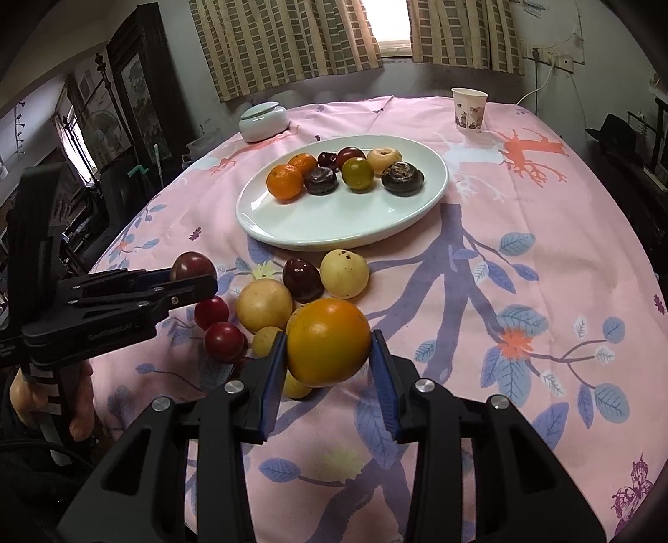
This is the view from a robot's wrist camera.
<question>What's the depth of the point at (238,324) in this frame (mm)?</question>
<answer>209</answer>
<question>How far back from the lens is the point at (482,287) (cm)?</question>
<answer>17.8</answer>
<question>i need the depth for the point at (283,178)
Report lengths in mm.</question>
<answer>294</answer>
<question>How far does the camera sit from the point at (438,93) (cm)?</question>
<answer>87.6</answer>
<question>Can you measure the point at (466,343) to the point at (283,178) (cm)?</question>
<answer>26.3</answer>
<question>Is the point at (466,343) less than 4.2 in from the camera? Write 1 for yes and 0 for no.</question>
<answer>0</answer>
